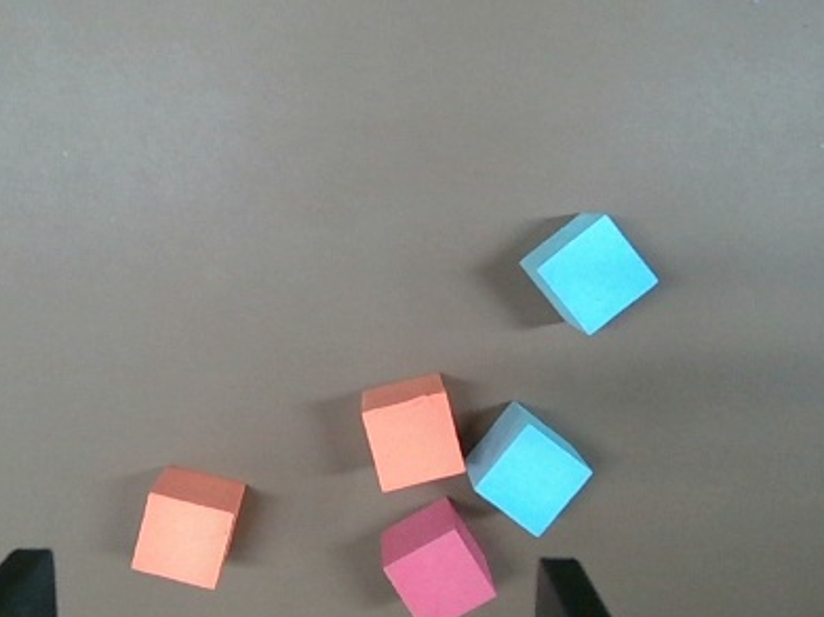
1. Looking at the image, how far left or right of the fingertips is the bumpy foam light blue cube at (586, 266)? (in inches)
right: 6.6 in
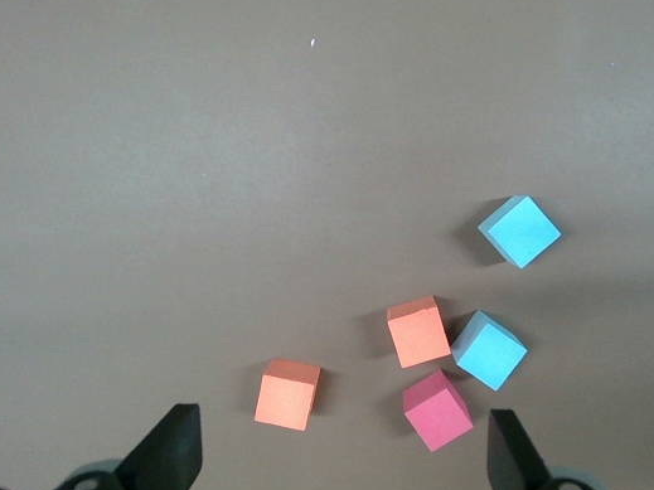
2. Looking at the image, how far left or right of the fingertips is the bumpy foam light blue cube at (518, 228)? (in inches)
right: 6.6 in
